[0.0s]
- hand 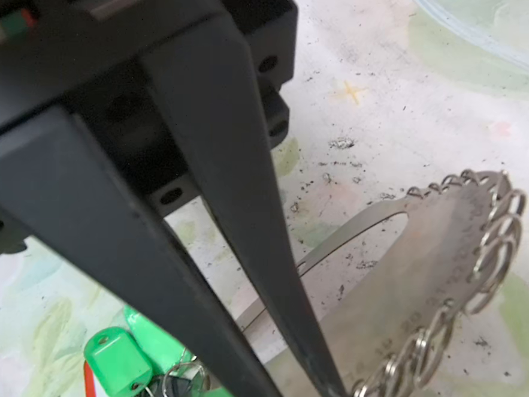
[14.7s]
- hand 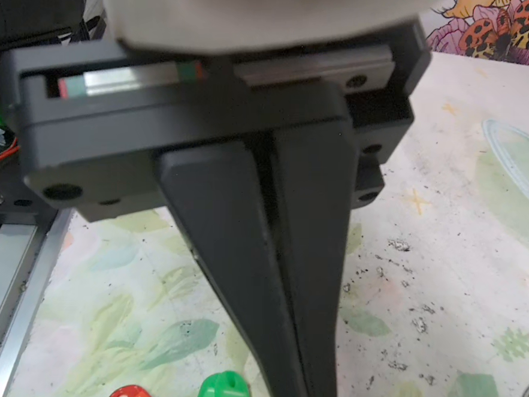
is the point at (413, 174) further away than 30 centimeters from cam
Yes.

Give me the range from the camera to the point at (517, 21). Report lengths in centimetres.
The camera is 62.7 centimeters from the point at (517, 21).

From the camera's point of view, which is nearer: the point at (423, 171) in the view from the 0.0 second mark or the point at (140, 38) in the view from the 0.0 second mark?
The point at (140, 38) in the view from the 0.0 second mark is closer to the camera.

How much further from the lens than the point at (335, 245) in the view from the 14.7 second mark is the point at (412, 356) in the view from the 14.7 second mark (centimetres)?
About 15.0 centimeters.

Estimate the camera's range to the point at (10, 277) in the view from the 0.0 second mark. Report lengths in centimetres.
Roughly 26.6 centimeters from the viewpoint.

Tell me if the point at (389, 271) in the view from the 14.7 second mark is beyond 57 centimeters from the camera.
No.

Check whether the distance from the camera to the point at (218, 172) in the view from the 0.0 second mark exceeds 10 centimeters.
No.

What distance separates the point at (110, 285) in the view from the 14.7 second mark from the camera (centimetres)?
Somewhere near 26.9 centimeters.

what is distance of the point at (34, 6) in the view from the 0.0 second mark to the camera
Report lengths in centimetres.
That's 8.6 centimeters.

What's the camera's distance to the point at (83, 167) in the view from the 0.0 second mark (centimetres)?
Looks like 7.9 centimeters.

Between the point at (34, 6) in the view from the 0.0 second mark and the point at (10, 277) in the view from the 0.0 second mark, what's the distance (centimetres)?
Close to 22.6 centimeters.

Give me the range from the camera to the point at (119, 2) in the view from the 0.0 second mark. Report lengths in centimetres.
Looks like 8.9 centimeters.

